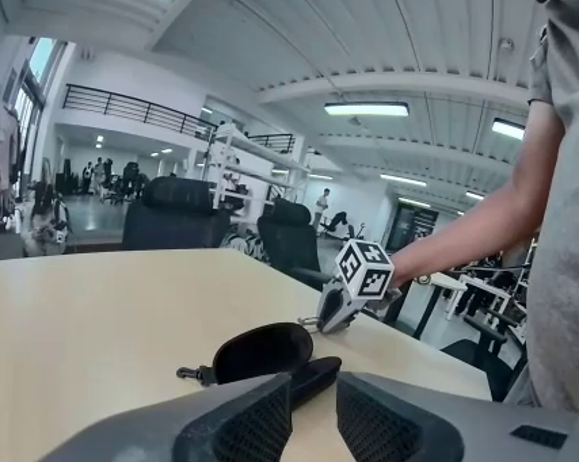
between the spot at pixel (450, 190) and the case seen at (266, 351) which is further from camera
spot at pixel (450, 190)
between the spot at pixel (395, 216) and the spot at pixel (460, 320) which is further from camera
spot at pixel (395, 216)
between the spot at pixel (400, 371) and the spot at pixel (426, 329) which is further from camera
spot at pixel (426, 329)
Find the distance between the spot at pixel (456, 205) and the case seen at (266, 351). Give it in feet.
18.7
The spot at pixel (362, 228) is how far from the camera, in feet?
16.1
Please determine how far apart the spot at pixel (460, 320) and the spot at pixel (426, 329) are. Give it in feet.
4.1
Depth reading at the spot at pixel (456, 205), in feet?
13.6
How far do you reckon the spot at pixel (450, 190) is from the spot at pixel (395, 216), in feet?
5.0
